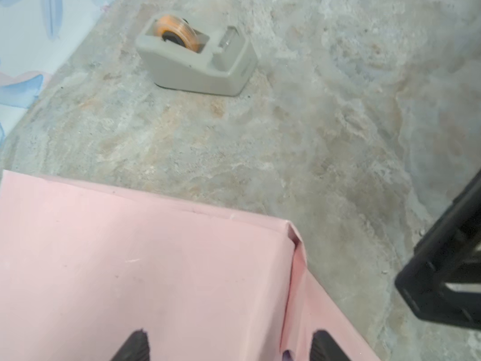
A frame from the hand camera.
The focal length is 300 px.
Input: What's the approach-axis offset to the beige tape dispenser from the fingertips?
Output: 0.244 metres along the approach axis.
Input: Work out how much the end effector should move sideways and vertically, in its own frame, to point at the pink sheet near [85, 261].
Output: You'd move 0.080 metres left and 0.028 metres down.
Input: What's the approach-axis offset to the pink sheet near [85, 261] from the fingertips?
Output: 0.067 metres along the approach axis.
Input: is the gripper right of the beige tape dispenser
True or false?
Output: true
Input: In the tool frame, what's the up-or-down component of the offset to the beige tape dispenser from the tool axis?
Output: Should be 0.051 metres up.
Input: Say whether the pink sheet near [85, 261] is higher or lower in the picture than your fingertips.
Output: The pink sheet near [85, 261] is higher in the picture.
